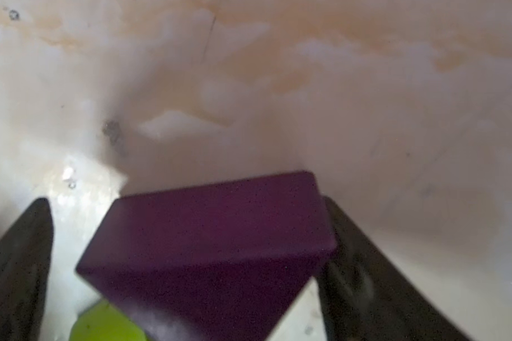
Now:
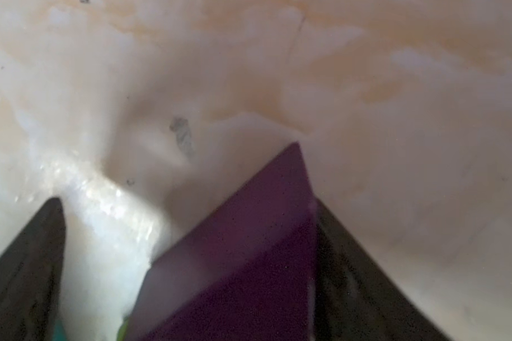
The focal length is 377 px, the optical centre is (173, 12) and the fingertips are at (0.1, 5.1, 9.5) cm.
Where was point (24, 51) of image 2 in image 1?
out of view
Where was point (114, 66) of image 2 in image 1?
[47, 78]
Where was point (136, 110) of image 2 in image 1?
[70, 117]
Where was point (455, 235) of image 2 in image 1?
[371, 210]
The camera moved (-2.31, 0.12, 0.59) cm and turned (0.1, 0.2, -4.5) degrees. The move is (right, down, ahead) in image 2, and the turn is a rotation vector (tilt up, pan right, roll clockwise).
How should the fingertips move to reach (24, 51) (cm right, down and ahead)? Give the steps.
In image 1: out of view, so can't triangulate
Depth by eye ~ 11.4 cm
Right of the camera = (x - centre x) * depth / focal length = (24 - 173) * 11.4 / 377 = -4.5 cm
Down from the camera = (y - centre y) * depth / focal length = (51 - 12) * 11.4 / 377 = 1.2 cm
From the fingertips = (right, down, depth) - fingertips = (-4.5, 1.2, 11.4) - (0.1, 5.1, 9.5) = (-4.6, -3.9, 1.9) cm
If I closed now, would that point be between the fingertips? no
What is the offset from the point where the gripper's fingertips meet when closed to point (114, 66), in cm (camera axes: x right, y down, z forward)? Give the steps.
In image 1: (47, 78)
Lens distortion: small
Corrected for the turn = (47, 78) rotated by (-0.1, -0.2, 4.5) degrees = (41, 69)
Shift in x = 41 - 114 = -73 px
Pixels from centre = 41 - 173 = -132 px
Depth = (focal length * move right - pixels from centre * move ahead) / shift = (377 * (-2.31) - (-132) * 0.59) / (-73) = (-870.87 - (-77.88)) / (-73) = -792.99 / (-73) = 10.9 cm
Right of the camera = (x - centre x) * depth / focal length = (114 - 173) * 10.9 / 377 = -1.7 cm
Down from the camera = (y - centre y) * depth / focal length = (66 - 12) * 10.9 / 377 = 1.6 cm
From the fingertips = (right, down, depth) - fingertips = (-1.7, 1.6, 10.9) - (0.1, 5.1, 9.5) = (-1.8, -3.5, 1.4) cm
If I closed now, would that point be between the fingertips? no
